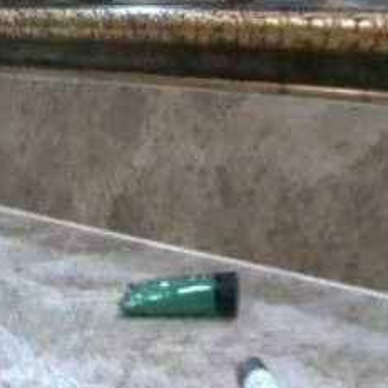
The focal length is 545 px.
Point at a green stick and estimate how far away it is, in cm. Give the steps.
Position in the image: (179, 298)
Edge pixels: (124, 295), (238, 295)
Span in the image = 238 - 124 = 114 px
Real span ≈ 9.6 cm
Distance = focal length * real span / span in the image = 545 * 9.6 / 114 = 45.9 cm
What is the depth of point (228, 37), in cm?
46.5
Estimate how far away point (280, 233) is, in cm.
50.0
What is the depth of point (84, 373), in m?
0.394
